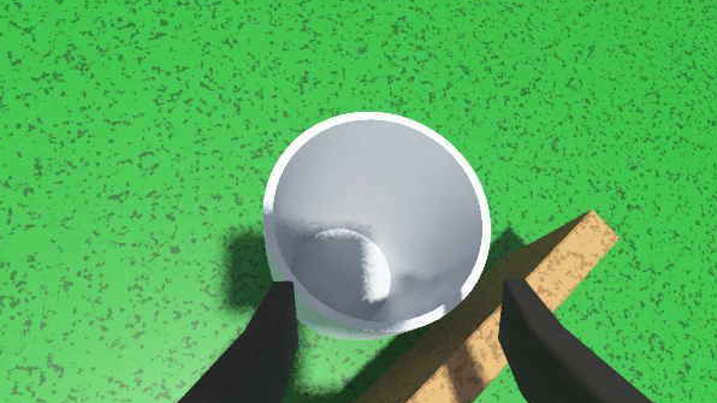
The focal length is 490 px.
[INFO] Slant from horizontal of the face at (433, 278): 86 deg
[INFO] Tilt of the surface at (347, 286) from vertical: 90 deg
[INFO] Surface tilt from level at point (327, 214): 81 deg
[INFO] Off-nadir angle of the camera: 23 deg
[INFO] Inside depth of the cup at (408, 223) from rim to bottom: 10 centimetres
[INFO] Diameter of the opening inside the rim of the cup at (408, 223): 7 centimetres
